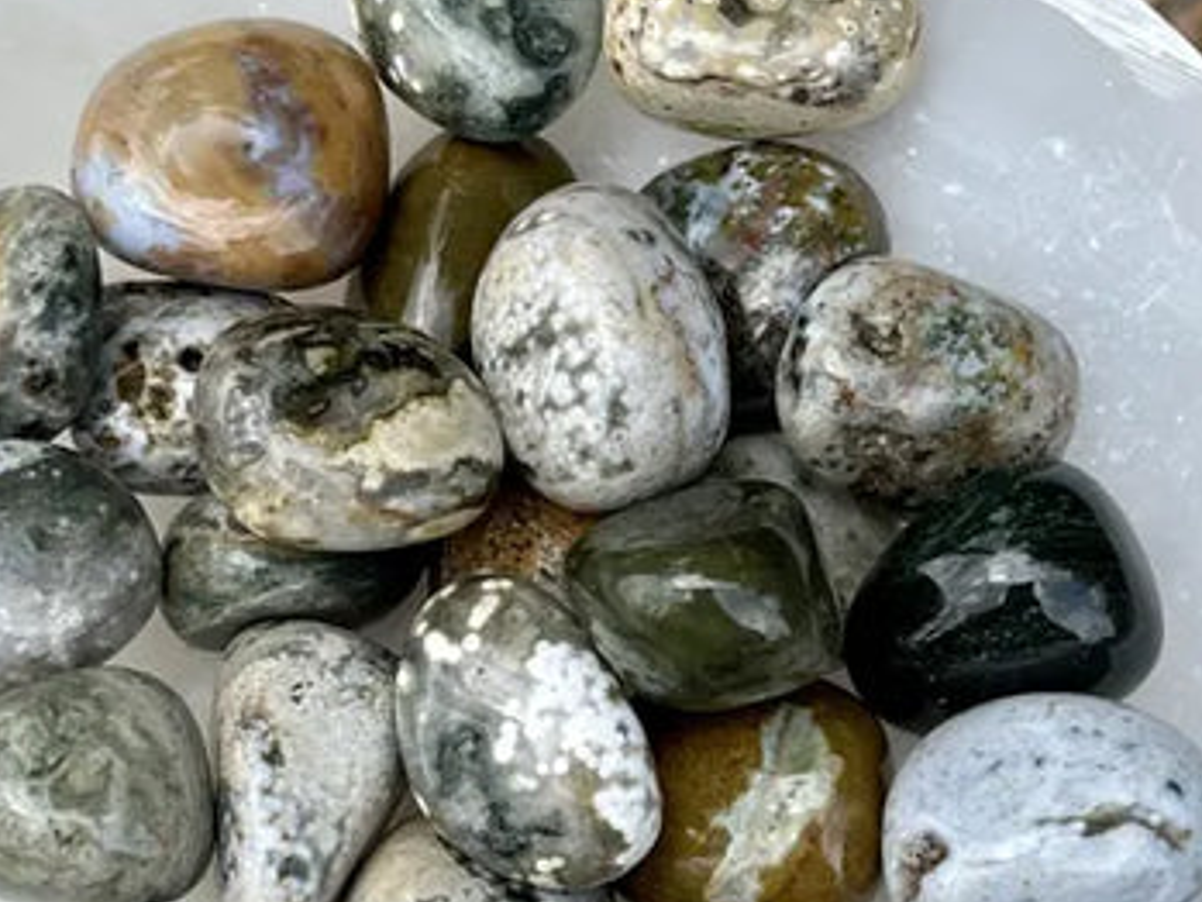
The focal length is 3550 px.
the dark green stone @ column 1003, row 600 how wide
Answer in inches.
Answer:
0.7 in
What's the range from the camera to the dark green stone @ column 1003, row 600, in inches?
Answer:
11.0 in
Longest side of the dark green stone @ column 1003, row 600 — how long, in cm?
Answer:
2.4 cm
